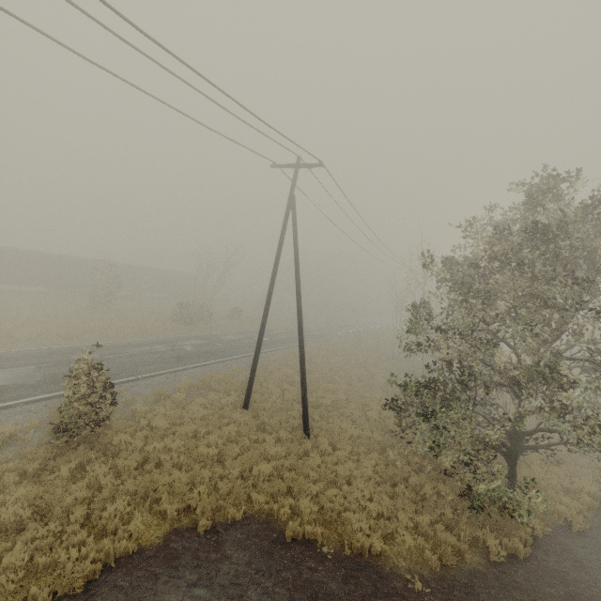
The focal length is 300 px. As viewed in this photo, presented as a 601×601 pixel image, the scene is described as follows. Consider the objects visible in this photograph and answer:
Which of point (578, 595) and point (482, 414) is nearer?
point (578, 595)

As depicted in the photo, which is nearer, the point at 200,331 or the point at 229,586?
the point at 229,586

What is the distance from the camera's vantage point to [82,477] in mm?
9047

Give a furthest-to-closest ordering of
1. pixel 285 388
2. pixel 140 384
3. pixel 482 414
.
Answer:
pixel 285 388 → pixel 140 384 → pixel 482 414

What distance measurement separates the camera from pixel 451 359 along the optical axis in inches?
444

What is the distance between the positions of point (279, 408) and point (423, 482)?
7.07 m

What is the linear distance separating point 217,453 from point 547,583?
408 inches

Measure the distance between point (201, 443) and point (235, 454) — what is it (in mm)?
1414

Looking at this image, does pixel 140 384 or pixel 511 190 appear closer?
pixel 511 190

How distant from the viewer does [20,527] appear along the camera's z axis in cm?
702

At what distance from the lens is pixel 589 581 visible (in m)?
8.30

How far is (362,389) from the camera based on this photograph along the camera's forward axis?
2102cm

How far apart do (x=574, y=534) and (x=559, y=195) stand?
11.1 metres

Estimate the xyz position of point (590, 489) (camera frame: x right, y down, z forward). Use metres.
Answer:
(11.64, 7.61, 12.08)

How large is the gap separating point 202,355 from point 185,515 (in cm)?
1472

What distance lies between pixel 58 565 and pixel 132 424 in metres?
5.84

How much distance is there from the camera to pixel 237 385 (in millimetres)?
18000

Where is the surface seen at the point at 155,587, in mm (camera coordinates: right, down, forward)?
(-3076, 6082, 6371)

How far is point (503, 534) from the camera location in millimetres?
9219

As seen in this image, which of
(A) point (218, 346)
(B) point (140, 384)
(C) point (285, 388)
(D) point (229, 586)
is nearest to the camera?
(D) point (229, 586)

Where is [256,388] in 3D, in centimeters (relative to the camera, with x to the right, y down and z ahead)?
(-249, 501, 1714)

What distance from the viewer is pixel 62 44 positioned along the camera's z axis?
22.6 feet
